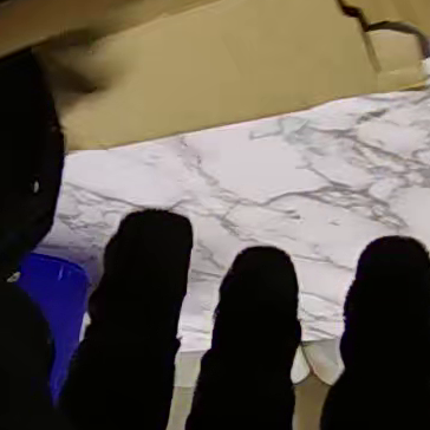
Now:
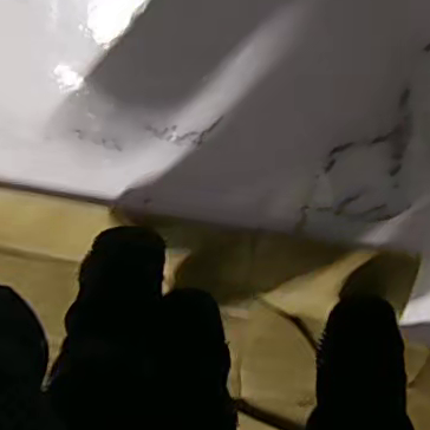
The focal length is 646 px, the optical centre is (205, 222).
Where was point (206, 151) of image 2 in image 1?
out of view
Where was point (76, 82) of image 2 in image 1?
out of view
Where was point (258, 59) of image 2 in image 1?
out of view
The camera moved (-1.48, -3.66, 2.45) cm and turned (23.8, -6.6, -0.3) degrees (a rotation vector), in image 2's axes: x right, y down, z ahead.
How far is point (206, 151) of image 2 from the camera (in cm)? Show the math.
In image 1: out of view, so can't triangulate
Depth by eye ≈ 14.5 cm
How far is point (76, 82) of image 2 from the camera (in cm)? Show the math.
In image 1: out of view, so can't triangulate
Depth by eye ≈ 14.0 cm
